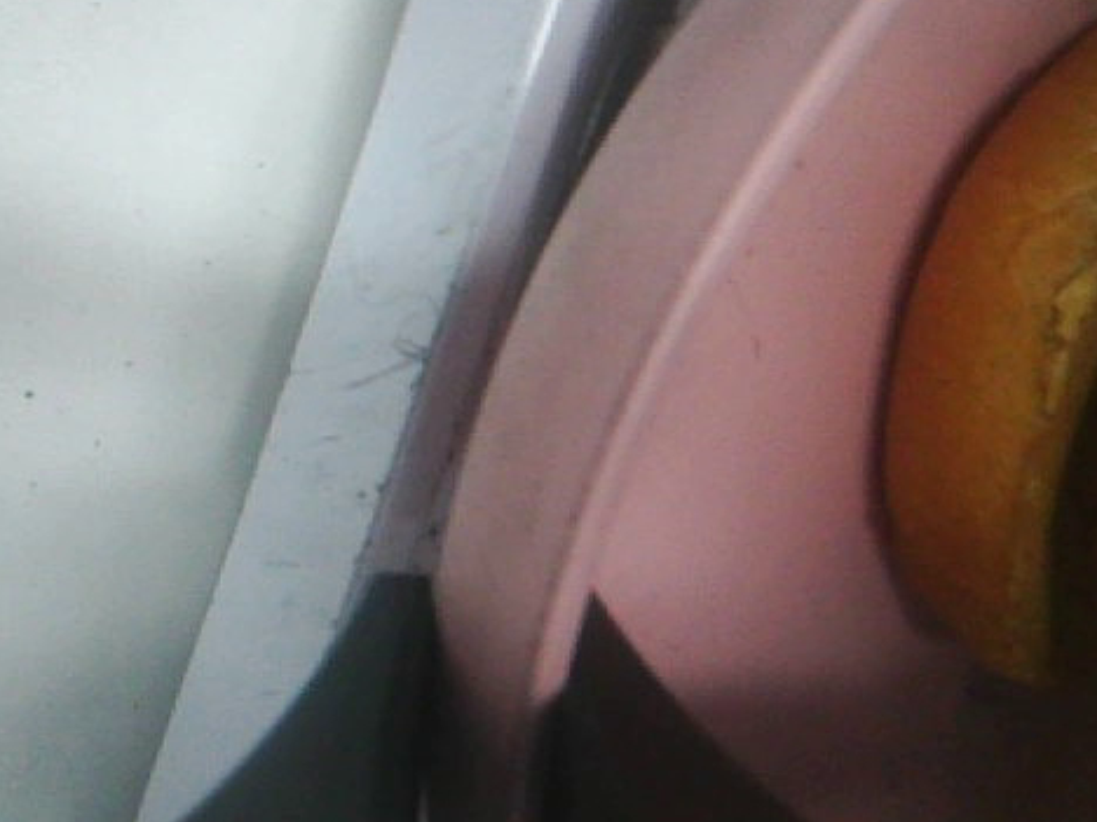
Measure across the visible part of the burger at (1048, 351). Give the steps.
Real size ≈ 6.8 cm
Edges: (1048, 66), (1048, 685)
Size in the image = 685 - 66 = 619 px
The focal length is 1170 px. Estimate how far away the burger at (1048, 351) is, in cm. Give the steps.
Distance = focal length * real size / size in the image = 1170 * 6.8 / 619 = 12.9 cm
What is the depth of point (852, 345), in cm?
12.0
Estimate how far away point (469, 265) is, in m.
0.138
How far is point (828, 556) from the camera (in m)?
0.127
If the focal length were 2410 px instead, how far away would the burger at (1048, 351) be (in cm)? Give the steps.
Distance = focal length * real size / size in the image = 2410 * 6.8 / 619 = 26.5 cm
